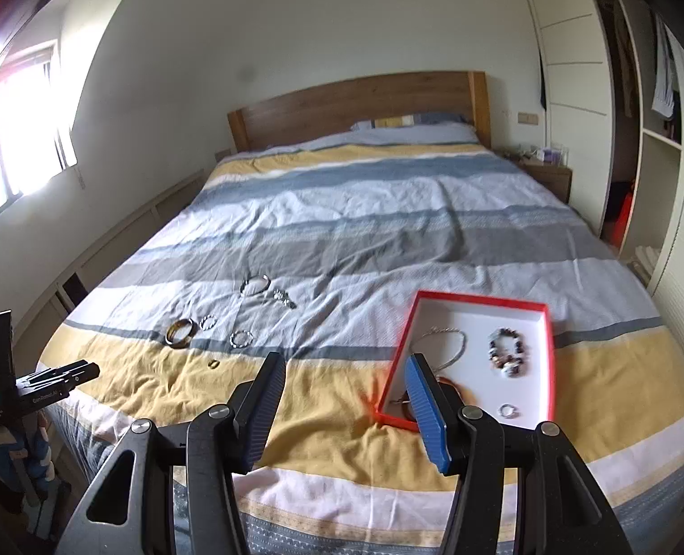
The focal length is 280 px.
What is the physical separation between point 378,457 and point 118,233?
6.190 feet

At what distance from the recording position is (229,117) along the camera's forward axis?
5.695ft

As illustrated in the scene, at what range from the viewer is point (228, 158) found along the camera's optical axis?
5.493 ft

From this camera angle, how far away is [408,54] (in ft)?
4.350

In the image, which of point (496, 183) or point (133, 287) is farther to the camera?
point (496, 183)

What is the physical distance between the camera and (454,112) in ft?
4.826

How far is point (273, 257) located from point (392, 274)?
11.83 inches

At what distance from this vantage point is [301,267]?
23.32 inches

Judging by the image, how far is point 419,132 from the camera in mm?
1397

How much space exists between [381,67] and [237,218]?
4.594ft

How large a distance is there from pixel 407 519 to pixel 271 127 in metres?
2.156

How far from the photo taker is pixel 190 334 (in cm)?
47.8

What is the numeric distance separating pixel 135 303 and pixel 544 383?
0.908 meters

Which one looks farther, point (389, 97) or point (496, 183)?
point (389, 97)

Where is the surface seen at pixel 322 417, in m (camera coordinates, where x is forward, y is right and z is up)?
(0.303, -0.024, -0.167)

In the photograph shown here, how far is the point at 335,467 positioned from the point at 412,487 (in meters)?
0.088

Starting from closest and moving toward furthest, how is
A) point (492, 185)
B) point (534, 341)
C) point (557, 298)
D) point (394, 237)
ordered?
point (534, 341), point (557, 298), point (394, 237), point (492, 185)

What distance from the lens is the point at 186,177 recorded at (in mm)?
1934

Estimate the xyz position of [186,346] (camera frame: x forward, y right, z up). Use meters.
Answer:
(0.454, -0.296, -0.128)

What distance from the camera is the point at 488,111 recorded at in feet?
4.561

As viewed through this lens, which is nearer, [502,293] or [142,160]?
[502,293]

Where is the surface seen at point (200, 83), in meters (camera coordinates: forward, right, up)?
(1.605, -1.136, 1.574)

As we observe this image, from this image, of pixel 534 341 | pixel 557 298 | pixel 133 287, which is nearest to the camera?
pixel 534 341
